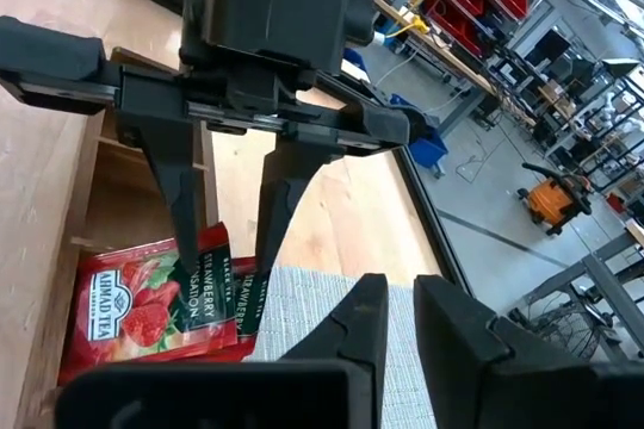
- To keep a napkin apart from the red strawberry-printed tea sachet at (154,314), which side of the photo, right or left, should it be placed on?
= right
- Would cropping away the right half of the photo leave the part of the wooden tray at (117,215) in it?
= yes
